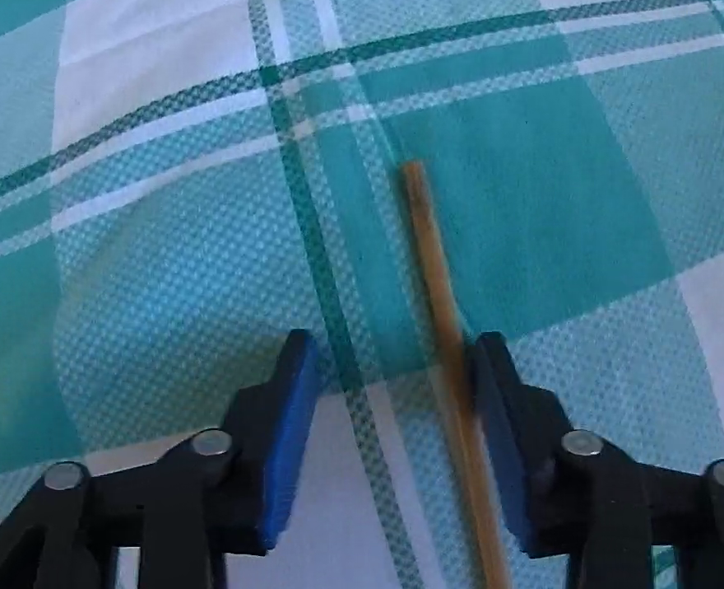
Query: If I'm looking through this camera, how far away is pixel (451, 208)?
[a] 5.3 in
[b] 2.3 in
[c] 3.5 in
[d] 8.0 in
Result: [a] 5.3 in
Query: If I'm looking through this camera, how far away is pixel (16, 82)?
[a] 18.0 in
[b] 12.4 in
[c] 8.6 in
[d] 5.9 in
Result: [d] 5.9 in
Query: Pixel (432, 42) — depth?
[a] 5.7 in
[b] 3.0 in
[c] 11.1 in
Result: [a] 5.7 in
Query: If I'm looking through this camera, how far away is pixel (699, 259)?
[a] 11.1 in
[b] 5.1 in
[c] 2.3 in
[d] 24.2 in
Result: [b] 5.1 in
